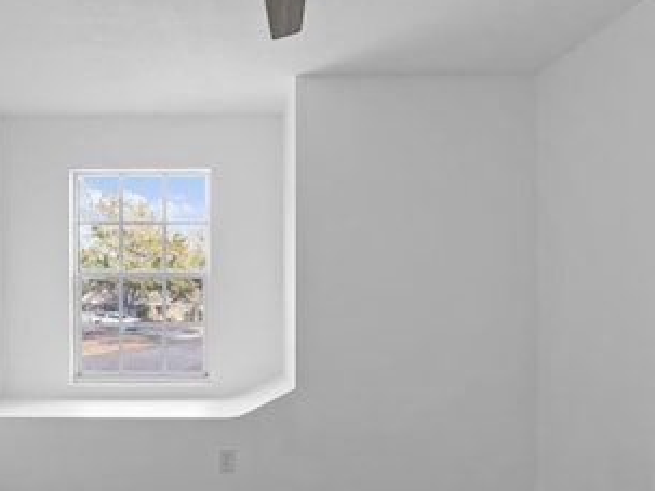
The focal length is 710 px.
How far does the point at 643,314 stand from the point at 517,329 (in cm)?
90

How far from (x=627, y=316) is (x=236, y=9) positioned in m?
1.93

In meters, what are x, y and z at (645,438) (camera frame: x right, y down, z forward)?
(1.17, 0.73, 2.84)

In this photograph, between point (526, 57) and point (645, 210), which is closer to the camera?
point (645, 210)

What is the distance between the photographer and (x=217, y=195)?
171 inches

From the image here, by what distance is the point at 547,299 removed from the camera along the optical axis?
364 centimetres

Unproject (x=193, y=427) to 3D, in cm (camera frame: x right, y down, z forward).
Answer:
(-68, 92, 349)

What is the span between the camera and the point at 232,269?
4.35 m

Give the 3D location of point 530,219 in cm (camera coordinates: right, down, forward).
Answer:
(99, -12, 378)

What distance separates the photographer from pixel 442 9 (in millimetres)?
2914

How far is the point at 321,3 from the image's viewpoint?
2.77m

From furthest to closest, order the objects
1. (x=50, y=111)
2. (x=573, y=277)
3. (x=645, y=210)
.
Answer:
(x=50, y=111), (x=573, y=277), (x=645, y=210)

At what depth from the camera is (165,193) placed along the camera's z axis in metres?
4.39

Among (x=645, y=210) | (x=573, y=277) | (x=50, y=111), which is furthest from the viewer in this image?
(x=50, y=111)

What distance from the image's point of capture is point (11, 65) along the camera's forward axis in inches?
128

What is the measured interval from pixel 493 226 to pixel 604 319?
0.79 metres

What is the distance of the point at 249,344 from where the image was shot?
4.32 metres

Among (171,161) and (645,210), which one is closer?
(645,210)

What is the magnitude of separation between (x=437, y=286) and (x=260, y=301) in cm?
117

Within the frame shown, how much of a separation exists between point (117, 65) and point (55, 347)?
1.78 metres

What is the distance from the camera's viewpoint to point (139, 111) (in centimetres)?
417

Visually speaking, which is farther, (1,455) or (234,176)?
(234,176)

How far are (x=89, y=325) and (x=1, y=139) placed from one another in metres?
1.25
